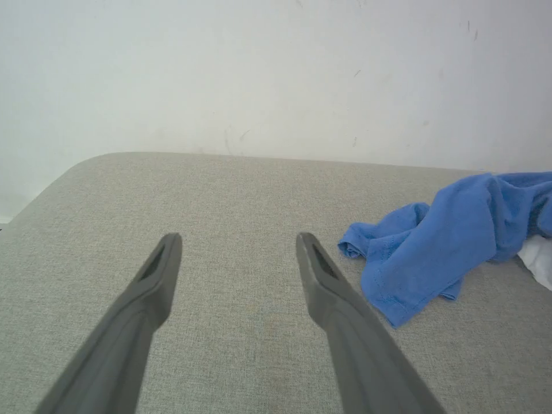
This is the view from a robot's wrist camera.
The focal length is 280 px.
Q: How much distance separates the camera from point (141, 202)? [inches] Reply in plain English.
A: Point (141, 202) has a depth from the camera of 14.1 in.
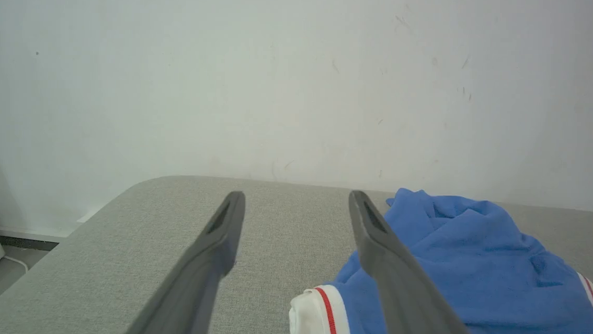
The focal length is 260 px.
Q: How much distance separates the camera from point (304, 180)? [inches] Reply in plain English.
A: Point (304, 180) has a depth from the camera of 25.5 in.
